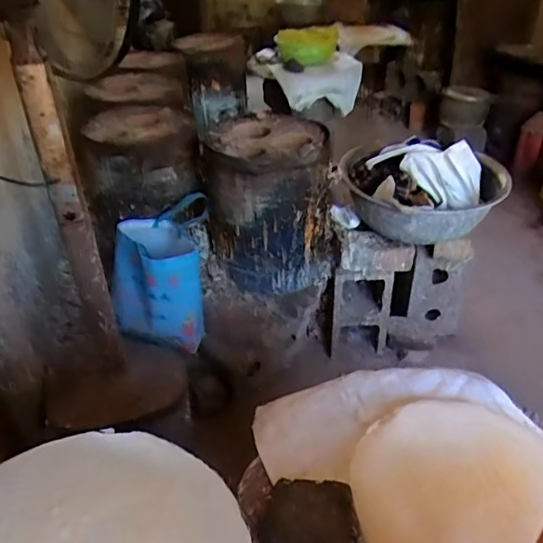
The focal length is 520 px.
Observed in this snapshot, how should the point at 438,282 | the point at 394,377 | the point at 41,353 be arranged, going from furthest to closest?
the point at 438,282, the point at 41,353, the point at 394,377

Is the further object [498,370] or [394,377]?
[498,370]

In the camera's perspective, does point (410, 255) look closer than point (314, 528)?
No

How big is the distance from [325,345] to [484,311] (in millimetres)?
897

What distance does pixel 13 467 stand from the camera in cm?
62.3

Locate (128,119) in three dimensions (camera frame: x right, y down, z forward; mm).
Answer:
(-448, -478, 1639)

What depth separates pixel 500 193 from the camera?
1705mm

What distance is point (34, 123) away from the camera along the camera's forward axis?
1.113 m

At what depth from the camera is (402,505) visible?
782mm

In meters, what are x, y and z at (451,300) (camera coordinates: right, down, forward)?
(0.688, 0.112, 1.995)

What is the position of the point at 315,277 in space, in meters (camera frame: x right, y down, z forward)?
(0.147, 0.020, 1.737)

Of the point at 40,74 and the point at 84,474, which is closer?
the point at 84,474

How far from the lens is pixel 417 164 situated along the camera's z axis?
1685mm

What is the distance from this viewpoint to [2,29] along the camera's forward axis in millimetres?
1057

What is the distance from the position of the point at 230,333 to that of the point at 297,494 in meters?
0.866

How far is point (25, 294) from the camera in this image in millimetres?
1436

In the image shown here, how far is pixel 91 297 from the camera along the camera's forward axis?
135.9 centimetres

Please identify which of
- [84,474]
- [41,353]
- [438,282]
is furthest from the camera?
[438,282]

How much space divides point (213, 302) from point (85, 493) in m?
1.061

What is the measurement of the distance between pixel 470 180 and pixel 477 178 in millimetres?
38

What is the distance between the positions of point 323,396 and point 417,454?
0.204m

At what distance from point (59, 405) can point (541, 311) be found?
173.9 cm

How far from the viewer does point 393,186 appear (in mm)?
1620
